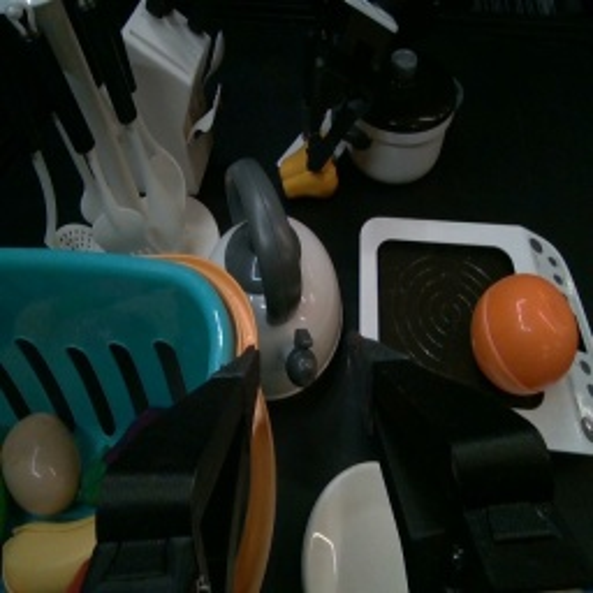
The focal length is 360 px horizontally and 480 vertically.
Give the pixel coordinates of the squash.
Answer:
[304, 184]

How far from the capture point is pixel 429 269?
0.292 m

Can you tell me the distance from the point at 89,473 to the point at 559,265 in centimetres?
37.3

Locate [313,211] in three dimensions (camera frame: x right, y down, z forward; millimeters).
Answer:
(15, -63, 351)

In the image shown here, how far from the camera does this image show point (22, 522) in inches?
9.14

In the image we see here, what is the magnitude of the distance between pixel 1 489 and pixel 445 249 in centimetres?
34.1

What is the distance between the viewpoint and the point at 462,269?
0.953 feet

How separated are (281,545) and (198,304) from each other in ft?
0.427

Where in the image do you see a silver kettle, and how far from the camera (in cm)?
(276, 267), 20.8 cm

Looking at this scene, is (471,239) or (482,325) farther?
(471,239)

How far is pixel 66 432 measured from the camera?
0.243 metres

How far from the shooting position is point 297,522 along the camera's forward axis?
9.11 inches

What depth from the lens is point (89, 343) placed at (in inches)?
8.56

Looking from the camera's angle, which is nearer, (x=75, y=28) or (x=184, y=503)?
(x=184, y=503)

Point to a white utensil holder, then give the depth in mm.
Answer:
[200, 228], 344 mm

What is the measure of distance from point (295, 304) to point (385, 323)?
8.5 centimetres

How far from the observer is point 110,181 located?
0.250 meters

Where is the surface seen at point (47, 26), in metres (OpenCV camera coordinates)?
(-0.134, -0.110, 0.193)

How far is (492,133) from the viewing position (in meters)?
0.388

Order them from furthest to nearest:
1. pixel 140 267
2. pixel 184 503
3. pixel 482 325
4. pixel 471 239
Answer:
1. pixel 471 239
2. pixel 482 325
3. pixel 140 267
4. pixel 184 503
